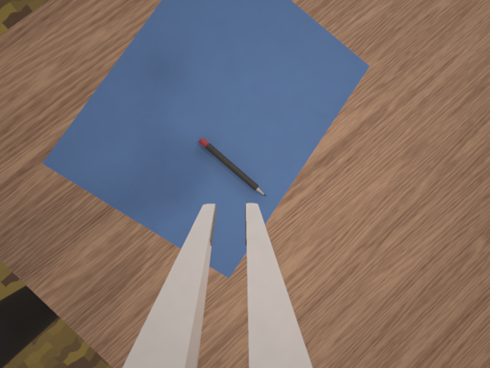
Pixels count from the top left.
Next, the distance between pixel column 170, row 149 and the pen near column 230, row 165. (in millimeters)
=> about 89 mm
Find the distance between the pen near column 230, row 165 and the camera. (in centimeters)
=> about 32.1 cm
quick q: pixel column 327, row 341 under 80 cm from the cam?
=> yes
